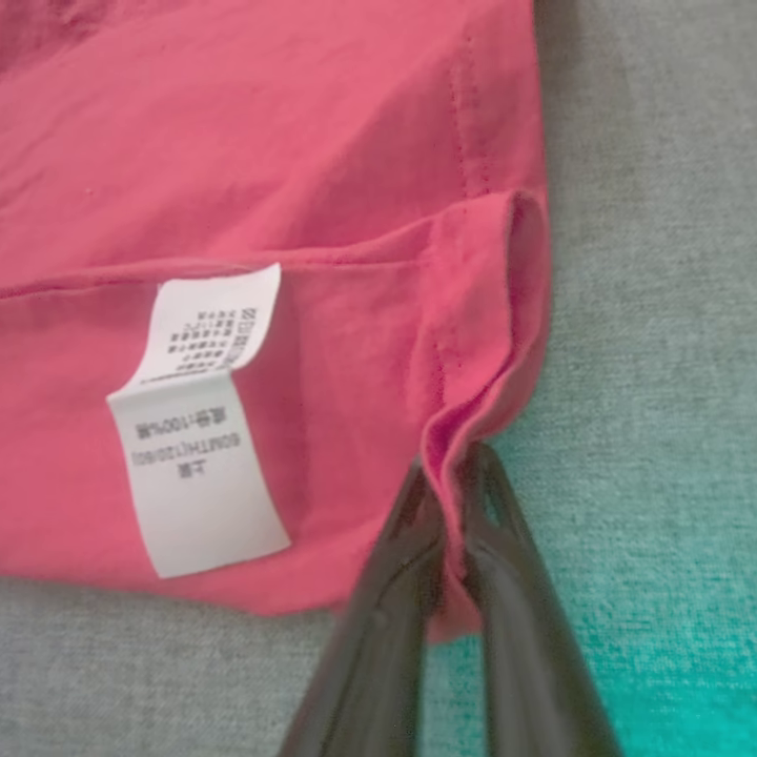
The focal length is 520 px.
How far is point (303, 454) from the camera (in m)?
0.099
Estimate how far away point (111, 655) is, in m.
0.101
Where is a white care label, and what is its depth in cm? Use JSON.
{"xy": [211, 527], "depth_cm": 9.3}
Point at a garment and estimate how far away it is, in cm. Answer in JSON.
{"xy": [108, 148], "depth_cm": 15.7}
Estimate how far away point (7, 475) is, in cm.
11.5
